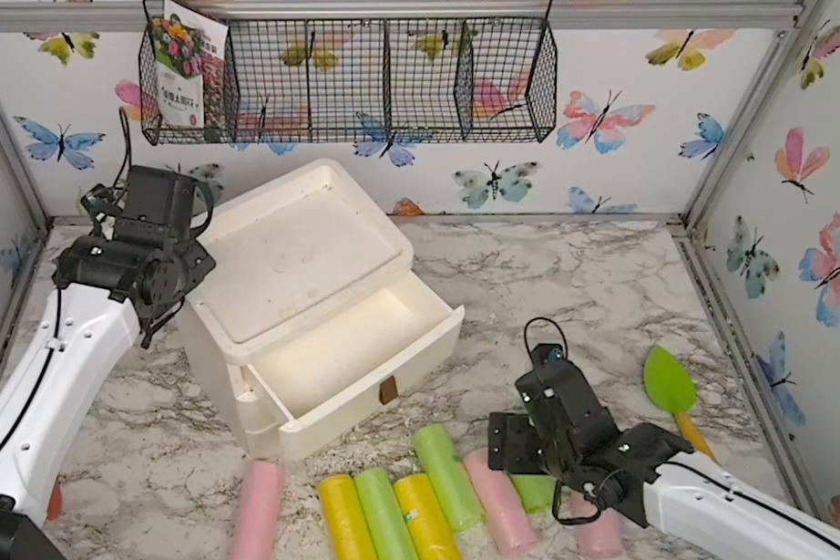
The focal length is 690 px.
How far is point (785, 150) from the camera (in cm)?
102.7
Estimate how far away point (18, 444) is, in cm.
45.3
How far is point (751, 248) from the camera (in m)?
1.111
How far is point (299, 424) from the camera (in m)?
0.729
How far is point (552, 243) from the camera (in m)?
1.204
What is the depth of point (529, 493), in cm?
87.6
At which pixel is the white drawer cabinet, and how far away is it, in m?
(310, 300), 0.812 m
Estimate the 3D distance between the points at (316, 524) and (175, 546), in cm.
18.1
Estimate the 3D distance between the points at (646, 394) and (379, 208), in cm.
49.4
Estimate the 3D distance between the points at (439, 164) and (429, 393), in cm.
41.3
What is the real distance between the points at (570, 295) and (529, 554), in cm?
44.3
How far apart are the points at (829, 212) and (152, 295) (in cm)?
90.1
